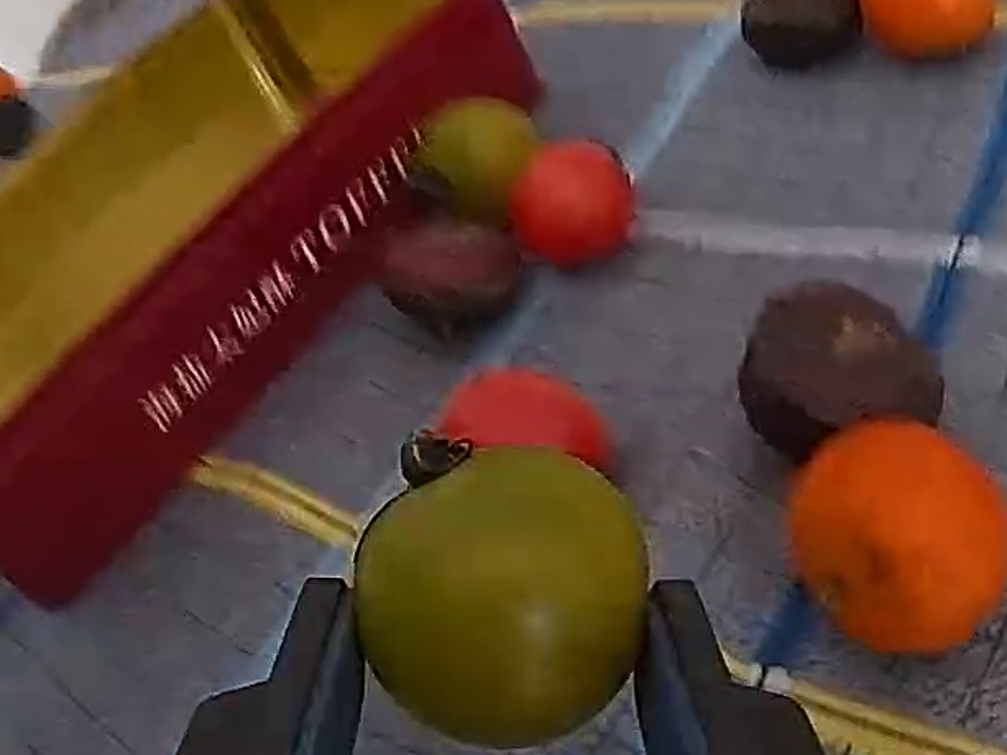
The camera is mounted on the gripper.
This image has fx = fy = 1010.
Quick check: width of the green fruit? Tell me briefly.
roughly 32 mm
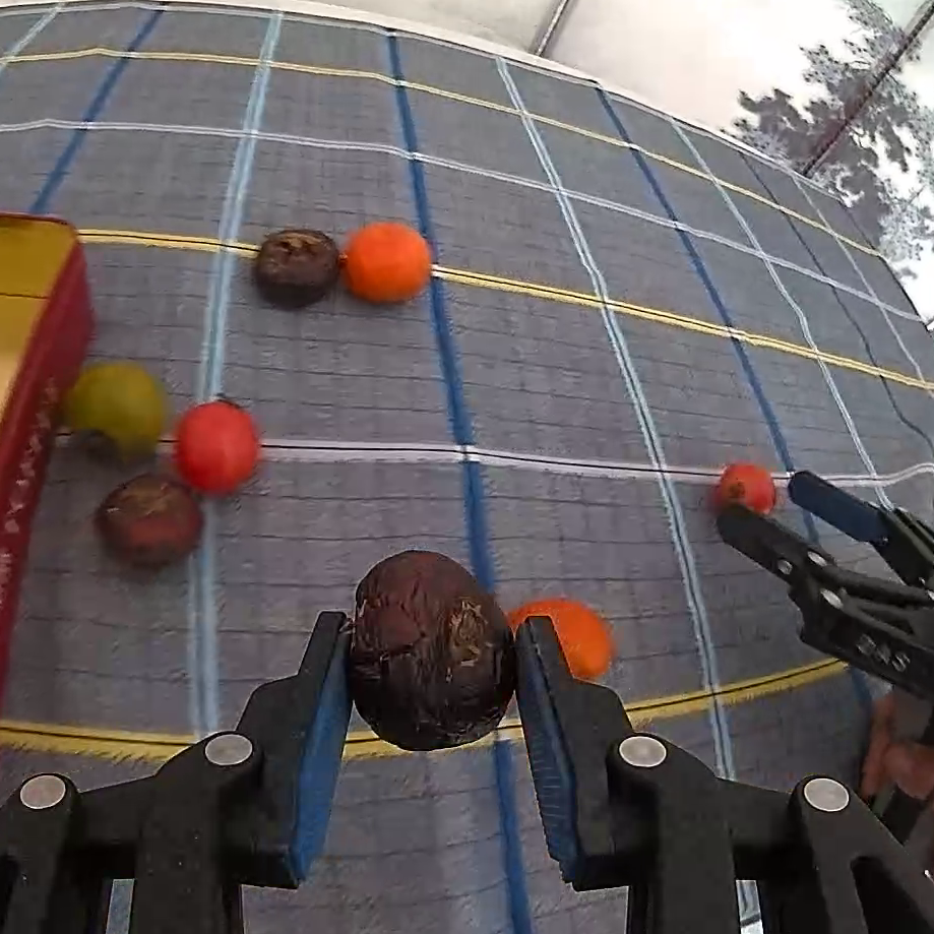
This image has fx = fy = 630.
Quick check: width of the dark brown fruit? Tell me briefly.
roughly 30 mm
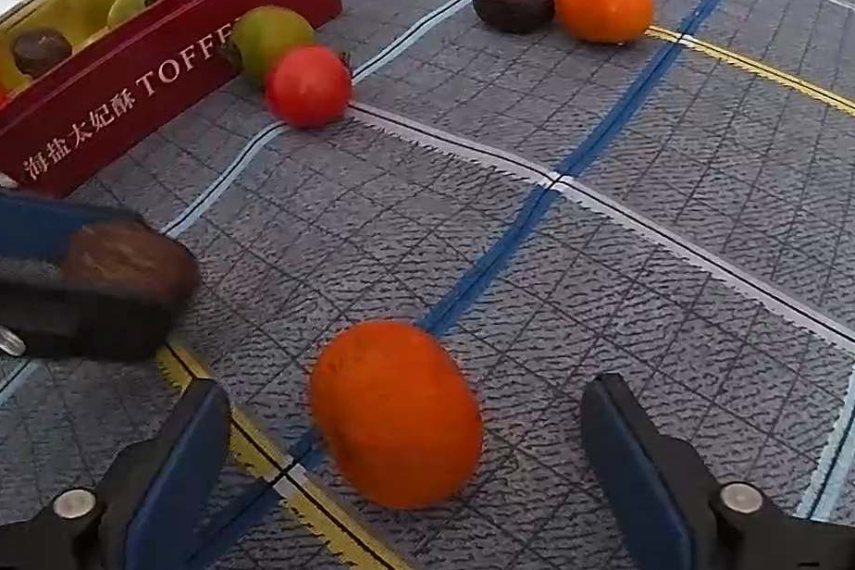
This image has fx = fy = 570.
Quick check: width of the orange fruit at (397,413)? Tell me briefly.
roughly 29 mm
